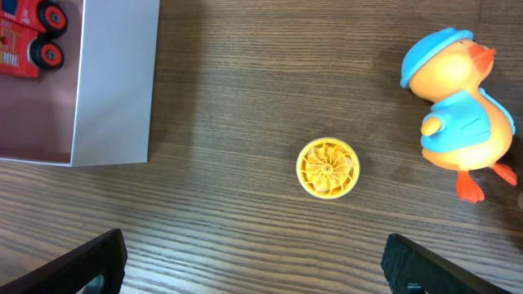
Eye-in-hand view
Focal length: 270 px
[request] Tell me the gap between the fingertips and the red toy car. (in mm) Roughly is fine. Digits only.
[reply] 343
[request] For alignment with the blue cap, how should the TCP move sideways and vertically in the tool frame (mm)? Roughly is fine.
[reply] 128 to the right; 63 up
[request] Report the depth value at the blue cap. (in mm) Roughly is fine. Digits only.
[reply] 187
